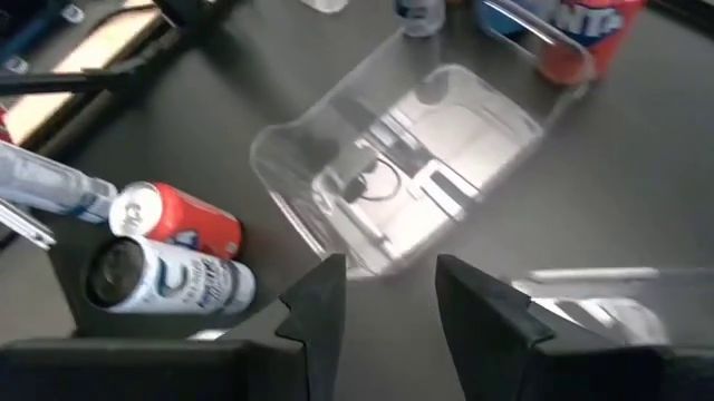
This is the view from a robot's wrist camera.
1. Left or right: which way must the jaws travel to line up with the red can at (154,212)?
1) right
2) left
2) left
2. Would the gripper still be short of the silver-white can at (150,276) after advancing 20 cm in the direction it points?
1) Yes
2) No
2) No
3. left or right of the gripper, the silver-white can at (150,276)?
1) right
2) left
2) left
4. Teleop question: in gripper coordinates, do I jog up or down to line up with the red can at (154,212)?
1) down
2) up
1) down
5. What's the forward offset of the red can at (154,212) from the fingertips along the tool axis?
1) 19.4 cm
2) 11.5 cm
1) 19.4 cm
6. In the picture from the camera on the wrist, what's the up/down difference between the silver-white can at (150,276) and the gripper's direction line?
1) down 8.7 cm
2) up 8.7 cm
1) down 8.7 cm
